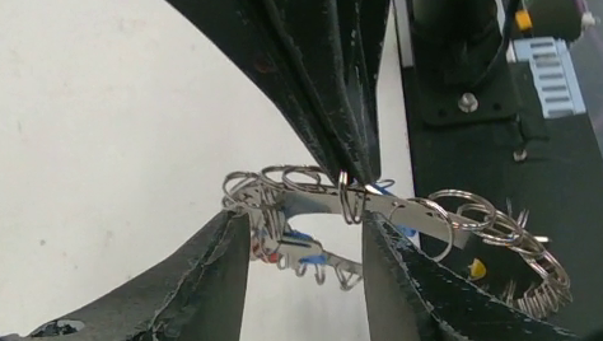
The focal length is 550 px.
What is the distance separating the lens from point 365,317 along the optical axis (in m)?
0.36

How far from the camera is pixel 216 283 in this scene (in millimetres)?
100

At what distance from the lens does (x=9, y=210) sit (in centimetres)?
45.9

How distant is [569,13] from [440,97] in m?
0.13

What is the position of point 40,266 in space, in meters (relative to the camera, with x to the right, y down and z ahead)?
(-0.202, 0.074, 0.430)

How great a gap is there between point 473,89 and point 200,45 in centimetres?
24.2

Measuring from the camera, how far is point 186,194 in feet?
1.42

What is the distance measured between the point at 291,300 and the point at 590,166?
0.736 feet

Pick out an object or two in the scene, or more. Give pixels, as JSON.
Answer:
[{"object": "blue-headed key", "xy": [302, 251]}]

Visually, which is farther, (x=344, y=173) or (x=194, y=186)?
(x=194, y=186)

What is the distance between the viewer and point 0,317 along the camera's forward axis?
0.42m

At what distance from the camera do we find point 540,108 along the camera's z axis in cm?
39.9

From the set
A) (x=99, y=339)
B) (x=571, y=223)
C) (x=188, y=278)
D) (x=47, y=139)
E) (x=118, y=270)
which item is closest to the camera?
(x=99, y=339)

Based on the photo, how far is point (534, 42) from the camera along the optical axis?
428 millimetres

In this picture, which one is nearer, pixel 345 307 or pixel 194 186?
pixel 345 307

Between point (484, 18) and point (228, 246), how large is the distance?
35.2 centimetres

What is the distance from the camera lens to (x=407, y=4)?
0.45 m

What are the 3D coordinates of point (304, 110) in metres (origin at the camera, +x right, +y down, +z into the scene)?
(0.001, -0.016, 0.146)
